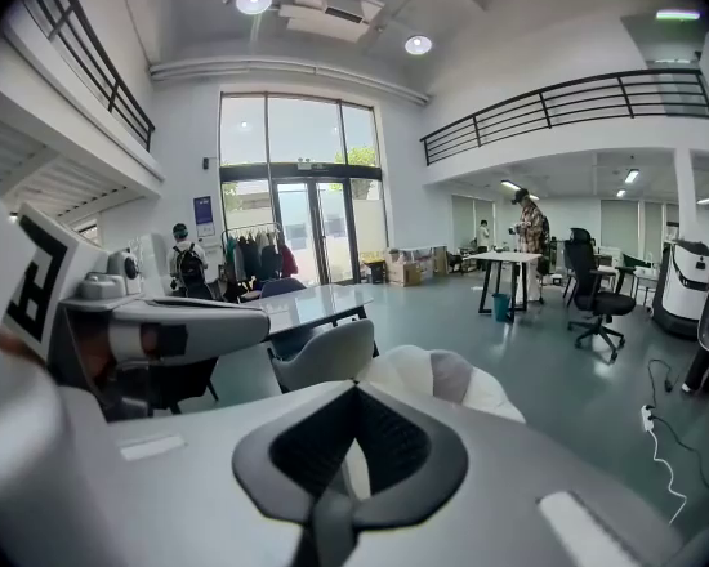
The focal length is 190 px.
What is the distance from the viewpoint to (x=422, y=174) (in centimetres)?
426.4

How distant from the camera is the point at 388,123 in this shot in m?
3.707

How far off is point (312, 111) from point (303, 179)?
159.5 centimetres

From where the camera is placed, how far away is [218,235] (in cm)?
269.2

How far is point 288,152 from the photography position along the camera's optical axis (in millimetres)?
3152

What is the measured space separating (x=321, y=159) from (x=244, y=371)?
378.2 centimetres

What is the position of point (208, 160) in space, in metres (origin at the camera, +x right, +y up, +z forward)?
(-2.343, 1.976, 2.410)

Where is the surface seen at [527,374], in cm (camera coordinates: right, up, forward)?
(120.9, -63.1, 99.9)

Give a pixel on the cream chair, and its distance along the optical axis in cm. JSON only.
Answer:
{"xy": [447, 378], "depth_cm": 83.5}

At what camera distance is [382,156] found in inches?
154.24

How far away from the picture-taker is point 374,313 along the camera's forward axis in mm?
2526

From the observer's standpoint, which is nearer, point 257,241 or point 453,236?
point 257,241

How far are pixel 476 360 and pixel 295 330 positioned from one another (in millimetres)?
1368

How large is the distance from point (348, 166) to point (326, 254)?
1.882m

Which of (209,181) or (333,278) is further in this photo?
(333,278)

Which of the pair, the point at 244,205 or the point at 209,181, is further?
the point at 244,205

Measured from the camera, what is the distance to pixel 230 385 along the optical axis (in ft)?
4.341

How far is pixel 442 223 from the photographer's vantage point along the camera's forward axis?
4.759 metres
